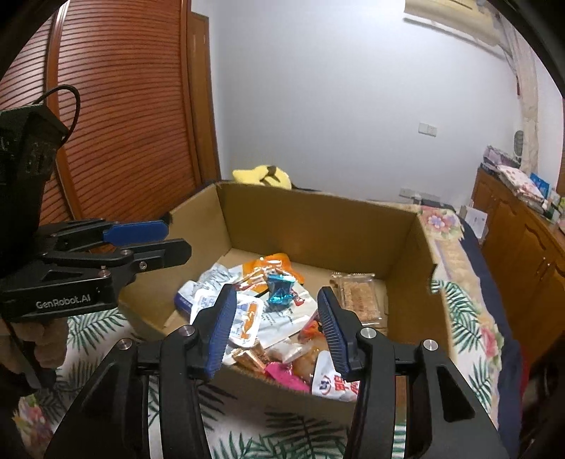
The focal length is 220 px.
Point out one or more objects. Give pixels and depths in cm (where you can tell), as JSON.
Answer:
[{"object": "white-and-orange packet", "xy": [244, 314], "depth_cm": 24.1}, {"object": "yellow plush toy", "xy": [263, 175], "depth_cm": 96.3}, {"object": "slatted wooden door", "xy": [117, 124], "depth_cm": 58.2}, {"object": "clear biscuit pack", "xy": [357, 293]}, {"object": "open cardboard box", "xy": [318, 226], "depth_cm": 30.6}, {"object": "teal foil wrapper", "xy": [281, 290], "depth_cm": 27.8}]

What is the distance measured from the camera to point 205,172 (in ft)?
3.884

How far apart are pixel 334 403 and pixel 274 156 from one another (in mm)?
2050

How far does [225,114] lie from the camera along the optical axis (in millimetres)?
1867

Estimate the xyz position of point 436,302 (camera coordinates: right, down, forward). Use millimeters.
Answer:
(130, 55, 135)

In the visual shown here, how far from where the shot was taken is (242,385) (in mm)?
126

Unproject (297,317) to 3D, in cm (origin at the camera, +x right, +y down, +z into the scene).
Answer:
(2.6, 10.2, 25.4)

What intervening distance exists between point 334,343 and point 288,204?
24.3 cm

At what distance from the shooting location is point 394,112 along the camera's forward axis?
53.48 inches

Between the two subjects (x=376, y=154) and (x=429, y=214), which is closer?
(x=429, y=214)

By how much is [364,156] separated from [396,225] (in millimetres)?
1670

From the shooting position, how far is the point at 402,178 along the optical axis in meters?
1.640

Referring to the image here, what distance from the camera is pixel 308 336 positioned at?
22.5 cm

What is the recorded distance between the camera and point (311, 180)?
1.970m

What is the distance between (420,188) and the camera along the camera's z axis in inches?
63.72

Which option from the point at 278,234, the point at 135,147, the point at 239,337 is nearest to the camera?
the point at 239,337

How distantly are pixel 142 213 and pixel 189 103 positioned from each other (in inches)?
23.63

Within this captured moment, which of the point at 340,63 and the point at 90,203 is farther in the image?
the point at 340,63
